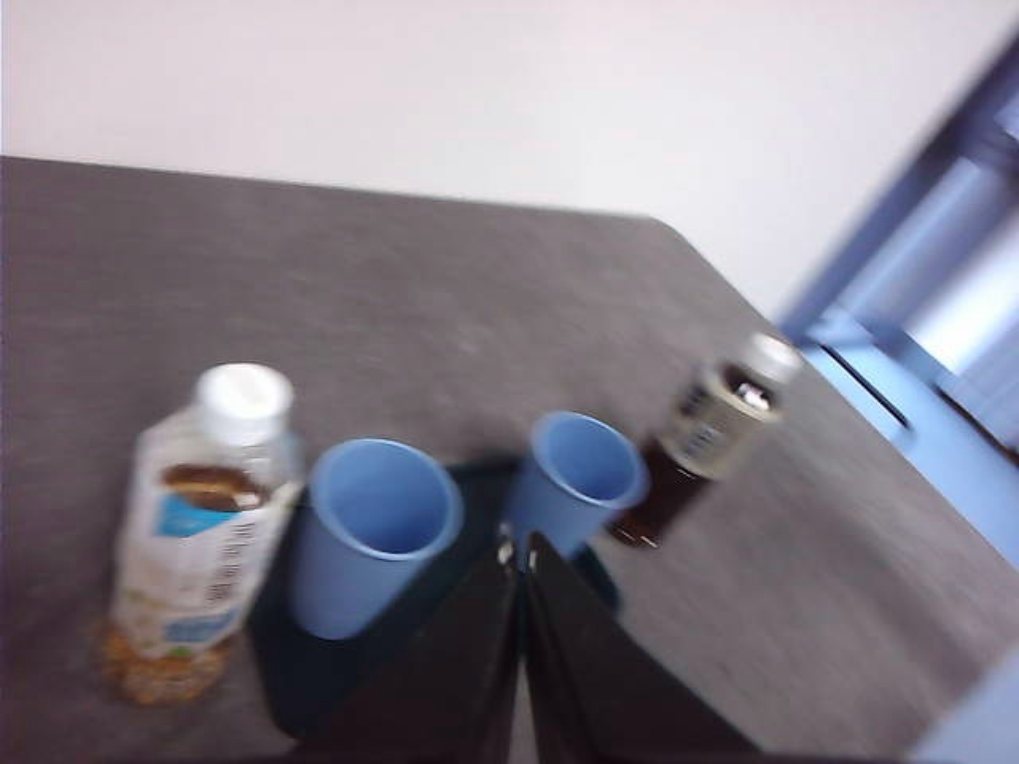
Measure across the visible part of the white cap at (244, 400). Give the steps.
Real size ≈ 3.3 cm
Opposite edges: (244, 363), (244, 444)
Size in pixels = 444 − 363 = 81 px
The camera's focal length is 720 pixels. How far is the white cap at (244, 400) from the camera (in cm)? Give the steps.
Distance = focal length × real size ÷ size in pixels = 720 × 3.3 ÷ 81 = 29.3 cm
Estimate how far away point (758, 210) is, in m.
1.40
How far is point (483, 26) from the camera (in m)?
0.80
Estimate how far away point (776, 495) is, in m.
0.78
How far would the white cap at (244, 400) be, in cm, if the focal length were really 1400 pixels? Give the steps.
Distance = focal length × real size ÷ size in pixels = 1400 × 3.3 ÷ 81 = 57.0 cm
